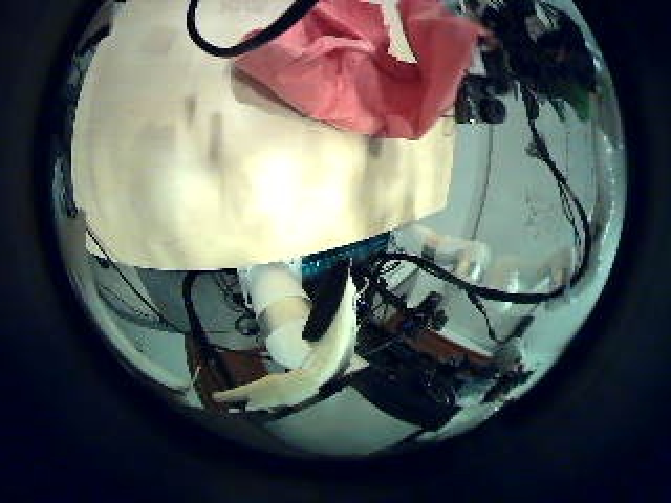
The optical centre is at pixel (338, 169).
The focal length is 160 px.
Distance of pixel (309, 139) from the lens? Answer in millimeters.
257 mm

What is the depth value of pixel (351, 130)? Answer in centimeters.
28.4 cm

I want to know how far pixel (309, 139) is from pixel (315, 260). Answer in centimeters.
29.1 cm

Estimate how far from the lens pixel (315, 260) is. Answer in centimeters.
35.4 cm

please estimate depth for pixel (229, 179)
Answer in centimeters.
19.5 cm

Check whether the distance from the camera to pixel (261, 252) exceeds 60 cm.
no

